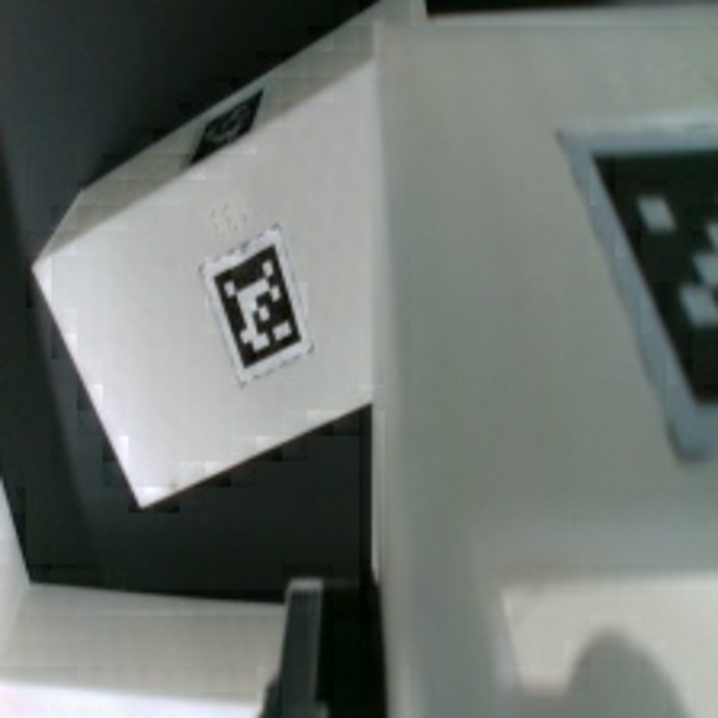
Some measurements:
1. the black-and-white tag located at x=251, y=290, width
0.9 in
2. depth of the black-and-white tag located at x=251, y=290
5.9 in
